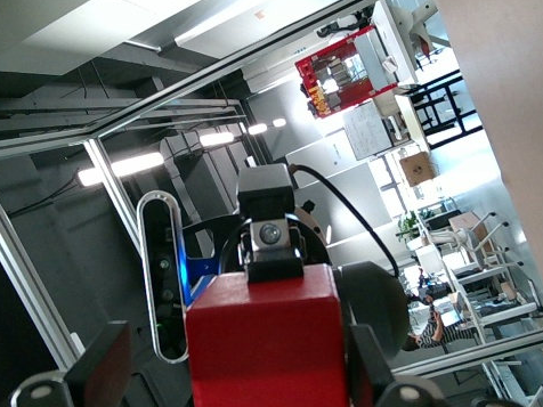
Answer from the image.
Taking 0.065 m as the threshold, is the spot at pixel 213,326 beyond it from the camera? yes
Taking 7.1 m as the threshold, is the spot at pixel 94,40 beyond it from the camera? no
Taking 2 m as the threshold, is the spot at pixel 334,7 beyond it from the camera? no
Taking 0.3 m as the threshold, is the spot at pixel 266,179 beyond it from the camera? no
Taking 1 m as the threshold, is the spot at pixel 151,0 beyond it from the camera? yes
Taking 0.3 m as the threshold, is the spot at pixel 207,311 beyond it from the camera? no
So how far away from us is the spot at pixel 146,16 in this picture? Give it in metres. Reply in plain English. It's about 3.29 m away.
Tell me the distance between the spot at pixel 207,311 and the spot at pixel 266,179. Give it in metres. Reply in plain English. It's about 0.09 m.
